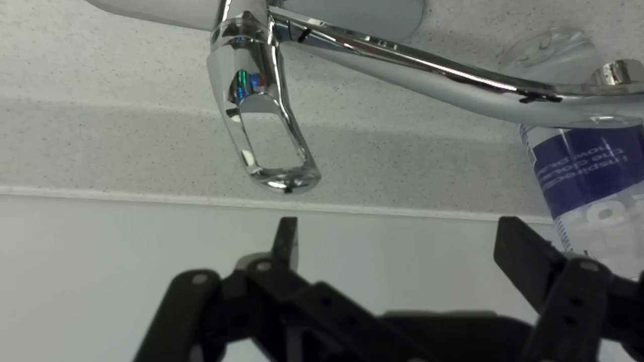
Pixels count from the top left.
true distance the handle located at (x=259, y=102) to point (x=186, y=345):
15.3 cm
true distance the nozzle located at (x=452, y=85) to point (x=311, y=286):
14.0 cm
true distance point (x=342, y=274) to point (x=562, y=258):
22.0 cm
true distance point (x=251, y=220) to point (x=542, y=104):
24.7 cm
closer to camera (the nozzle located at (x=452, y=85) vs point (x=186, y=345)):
point (x=186, y=345)
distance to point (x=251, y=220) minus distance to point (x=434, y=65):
14.7 cm
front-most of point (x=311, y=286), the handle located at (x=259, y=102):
point (x=311, y=286)
